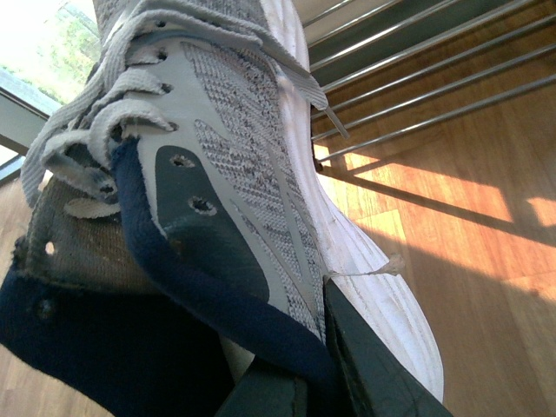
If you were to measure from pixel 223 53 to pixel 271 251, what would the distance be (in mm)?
70

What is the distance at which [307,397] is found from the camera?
6.2 cm

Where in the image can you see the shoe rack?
[434, 78]

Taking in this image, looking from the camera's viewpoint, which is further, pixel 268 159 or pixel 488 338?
pixel 488 338

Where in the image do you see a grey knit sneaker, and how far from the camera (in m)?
(235,174), 0.082 m

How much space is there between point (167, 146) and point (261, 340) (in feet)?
0.146

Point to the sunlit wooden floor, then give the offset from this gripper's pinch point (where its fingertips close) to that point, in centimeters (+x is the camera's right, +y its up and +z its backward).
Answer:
[486, 287], offset (29.7, -8.8, -40.1)

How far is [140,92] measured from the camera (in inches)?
3.34

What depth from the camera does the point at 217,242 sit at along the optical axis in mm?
67

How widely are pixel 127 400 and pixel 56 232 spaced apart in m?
0.048

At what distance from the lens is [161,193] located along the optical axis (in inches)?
2.64

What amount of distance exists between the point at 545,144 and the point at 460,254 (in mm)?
213

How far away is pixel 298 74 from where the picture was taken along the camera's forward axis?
143 millimetres

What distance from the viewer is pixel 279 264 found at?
0.076 metres

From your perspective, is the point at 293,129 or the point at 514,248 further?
the point at 514,248

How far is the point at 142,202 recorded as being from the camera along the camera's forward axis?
0.065 m

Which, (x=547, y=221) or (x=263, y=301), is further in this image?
(x=547, y=221)

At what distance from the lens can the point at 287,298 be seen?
7.4 centimetres

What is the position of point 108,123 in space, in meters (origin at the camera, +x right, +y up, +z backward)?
(-0.037, 0.019, -0.075)

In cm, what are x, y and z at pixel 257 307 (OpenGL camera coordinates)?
(-0.4, -1.7, -6.4)
